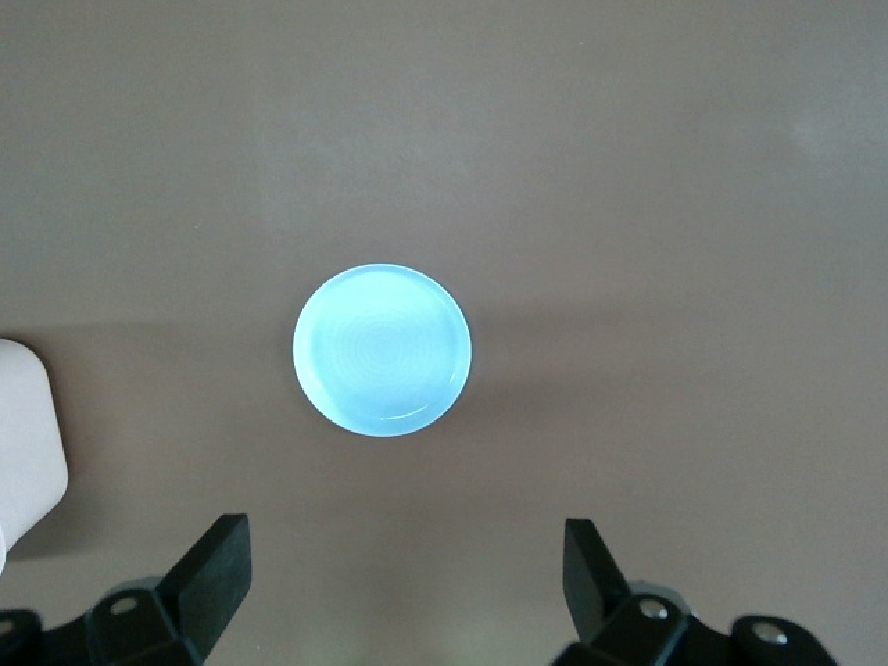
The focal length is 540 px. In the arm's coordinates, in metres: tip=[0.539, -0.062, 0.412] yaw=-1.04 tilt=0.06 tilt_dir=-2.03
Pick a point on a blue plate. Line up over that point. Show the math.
Blue plate: at (380, 339)
Going straight down, the gripper lands at: (420, 327)
Offset right in the image ~ -0.042 m
Offset up in the image ~ -0.012 m
Image right, in the arm's axes = (cos(yaw), sin(yaw)) = (cos(-1.04), sin(-1.04)) = (0.506, -0.862)
Image up, in the arm's axes = (-sin(yaw), cos(yaw)) = (0.862, 0.506)
Move = offset right * image right + offset up * image up = -0.042 * (0.506, -0.862) + (-0.012) * (0.862, 0.506) = (-0.032, 0.030) m
New position = tip + move = (0.539, -0.062) + (-0.032, 0.030) = (0.507, -0.032) m
Distance to move = sqrt((-0.032)**2 + 0.030**2) = 0.044 m
Lined up before the move (within 0.02 m)? 0.044 >= 0.02, so no
